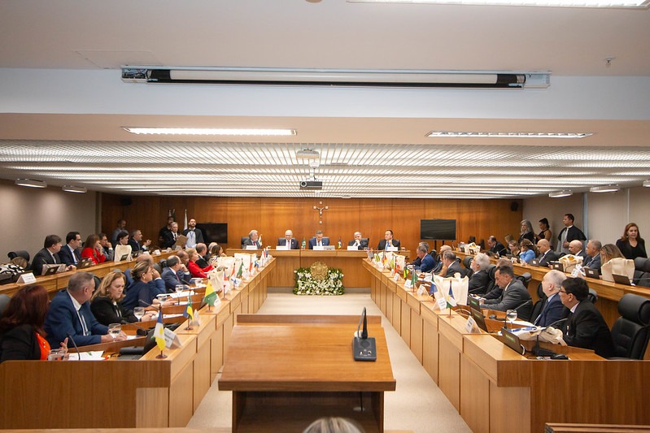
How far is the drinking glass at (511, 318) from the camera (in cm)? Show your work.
Edges: (512, 309), (510, 328)
True size ≈ 15.6 cm
Apparent size = √((512 − 510)² + (328 − 309)²) = 19 px
Focal length ≈ 470 px
Distance = focal length × true size ÷ apparent size = 470 × 15.6 ÷ 19 = 385.9 cm
